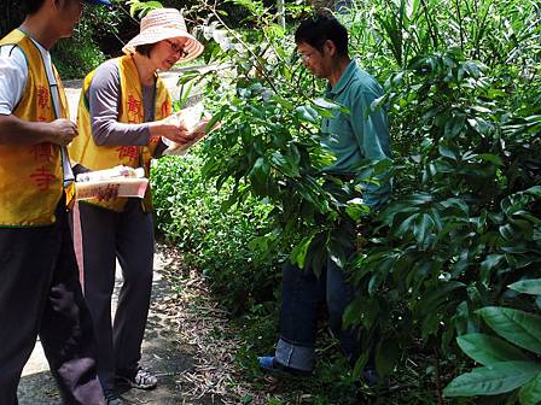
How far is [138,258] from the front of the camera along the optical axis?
3443mm

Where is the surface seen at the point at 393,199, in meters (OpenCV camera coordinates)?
(0.46, -0.01, 2.81)

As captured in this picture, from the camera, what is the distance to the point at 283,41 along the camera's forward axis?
13.1ft

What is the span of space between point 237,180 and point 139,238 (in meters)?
0.88

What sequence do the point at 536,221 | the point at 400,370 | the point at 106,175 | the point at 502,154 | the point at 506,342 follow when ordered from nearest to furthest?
the point at 506,342 → the point at 536,221 → the point at 502,154 → the point at 106,175 → the point at 400,370

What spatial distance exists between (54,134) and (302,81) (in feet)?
5.35

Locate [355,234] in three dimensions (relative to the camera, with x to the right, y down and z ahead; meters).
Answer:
(0.34, 0.13, 2.95)

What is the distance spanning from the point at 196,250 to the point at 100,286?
74.7 inches

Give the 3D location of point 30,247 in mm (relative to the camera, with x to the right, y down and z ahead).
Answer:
(-868, 164, 2712)

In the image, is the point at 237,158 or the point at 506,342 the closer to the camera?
the point at 506,342

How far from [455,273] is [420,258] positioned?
17 centimetres

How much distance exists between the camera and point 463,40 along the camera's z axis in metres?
4.29

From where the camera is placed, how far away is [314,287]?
12.0 ft

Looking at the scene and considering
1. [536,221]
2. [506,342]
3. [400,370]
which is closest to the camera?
[506,342]

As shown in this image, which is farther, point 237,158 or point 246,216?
point 246,216

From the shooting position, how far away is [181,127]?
3.25 metres

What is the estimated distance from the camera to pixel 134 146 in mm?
3302

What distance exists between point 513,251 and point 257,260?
5.38 ft

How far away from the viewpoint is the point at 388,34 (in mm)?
4229

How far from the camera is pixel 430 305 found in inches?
82.2

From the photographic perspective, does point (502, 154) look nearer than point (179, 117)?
Yes

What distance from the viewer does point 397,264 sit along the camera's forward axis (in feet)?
7.29

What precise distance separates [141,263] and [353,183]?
1.09 metres
